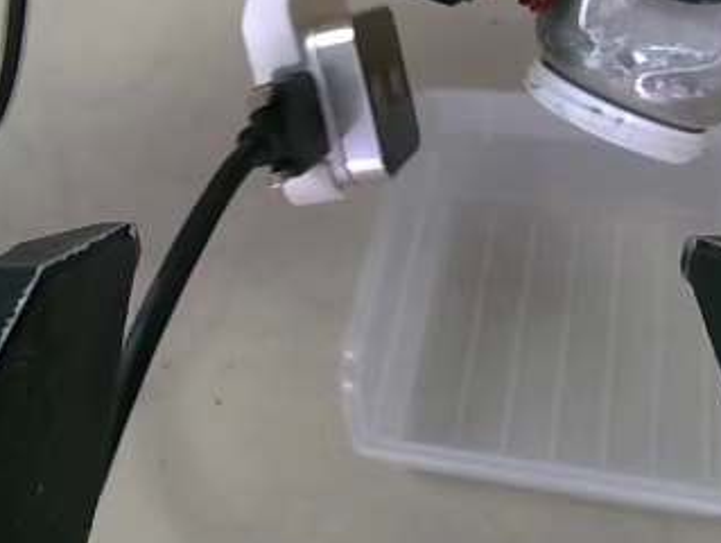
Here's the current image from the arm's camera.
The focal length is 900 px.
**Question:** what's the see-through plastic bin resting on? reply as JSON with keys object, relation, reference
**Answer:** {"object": "clear plastic bin", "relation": "on", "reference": "light beige surface"}

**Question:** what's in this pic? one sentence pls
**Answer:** A close view of a pale surface with a translucent plastic tray, part of a clear container with a white rim, and a silver and black device on a black cable, with dark gripper fingers at the sides.

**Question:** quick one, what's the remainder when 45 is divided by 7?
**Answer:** 3, since 7 x 6 = 42

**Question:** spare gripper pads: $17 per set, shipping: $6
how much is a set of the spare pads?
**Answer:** A set of spare gripper pads costs $17.

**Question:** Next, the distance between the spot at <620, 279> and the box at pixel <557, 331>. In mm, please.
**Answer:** 26 millimeters

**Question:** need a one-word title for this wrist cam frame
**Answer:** Workspace

